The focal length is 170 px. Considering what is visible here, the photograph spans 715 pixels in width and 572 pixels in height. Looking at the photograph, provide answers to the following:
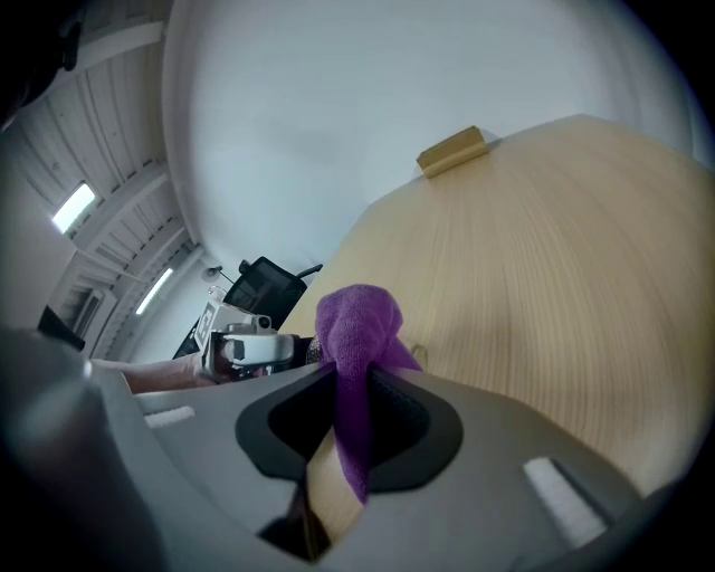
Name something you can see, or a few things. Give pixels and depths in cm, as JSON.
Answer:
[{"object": "purple cloth", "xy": [355, 330], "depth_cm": 10.4}]

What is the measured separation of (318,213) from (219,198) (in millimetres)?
1316

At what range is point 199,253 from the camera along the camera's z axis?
3.223 m

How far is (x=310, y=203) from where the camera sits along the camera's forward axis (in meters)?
1.008

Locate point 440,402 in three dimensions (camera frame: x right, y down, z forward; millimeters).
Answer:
(35, 50, 57)

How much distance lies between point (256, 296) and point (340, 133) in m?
1.118

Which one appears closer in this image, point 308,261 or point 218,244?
point 308,261

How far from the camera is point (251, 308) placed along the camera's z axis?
1061 millimetres

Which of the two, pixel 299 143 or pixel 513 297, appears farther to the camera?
pixel 299 143

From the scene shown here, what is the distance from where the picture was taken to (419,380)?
75 mm

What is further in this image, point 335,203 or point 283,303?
point 283,303

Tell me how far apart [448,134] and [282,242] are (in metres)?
1.511

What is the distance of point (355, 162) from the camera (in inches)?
27.05

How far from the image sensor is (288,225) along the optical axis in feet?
4.164

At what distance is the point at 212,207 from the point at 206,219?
669mm

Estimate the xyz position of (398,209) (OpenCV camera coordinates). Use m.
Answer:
(0.134, -0.227, 0.504)

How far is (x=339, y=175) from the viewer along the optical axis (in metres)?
0.777

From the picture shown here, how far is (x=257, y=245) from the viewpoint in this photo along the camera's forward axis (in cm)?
179.0
